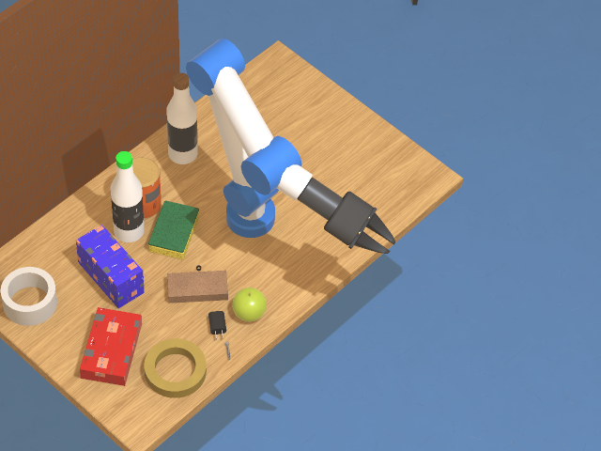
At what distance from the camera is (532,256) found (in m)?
4.51

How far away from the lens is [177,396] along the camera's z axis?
326.0 cm

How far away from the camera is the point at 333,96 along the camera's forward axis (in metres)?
3.71

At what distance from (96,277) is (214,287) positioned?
0.748 ft

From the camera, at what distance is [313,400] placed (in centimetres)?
423.3

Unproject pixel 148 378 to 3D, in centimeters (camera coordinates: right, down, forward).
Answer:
(-28.0, 28.2, 326.0)

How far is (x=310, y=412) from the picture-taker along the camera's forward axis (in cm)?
421.2

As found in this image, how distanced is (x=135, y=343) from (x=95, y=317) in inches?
3.58

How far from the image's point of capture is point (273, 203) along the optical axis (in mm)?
3500

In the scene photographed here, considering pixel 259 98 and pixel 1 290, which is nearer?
pixel 1 290

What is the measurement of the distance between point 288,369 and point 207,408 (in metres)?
0.22

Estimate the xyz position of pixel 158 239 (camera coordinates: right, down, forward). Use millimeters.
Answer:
(-277, 27, 3440)

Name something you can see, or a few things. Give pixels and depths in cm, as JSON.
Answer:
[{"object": "plug", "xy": [217, 322], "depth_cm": 334.1}, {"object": "box", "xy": [110, 266], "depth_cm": 334.0}]

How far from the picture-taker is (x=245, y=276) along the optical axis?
135.10 inches

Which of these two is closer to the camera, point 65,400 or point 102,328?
point 102,328

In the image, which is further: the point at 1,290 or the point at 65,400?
the point at 65,400

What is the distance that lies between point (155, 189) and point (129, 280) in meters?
0.21

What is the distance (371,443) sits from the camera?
4.17 m
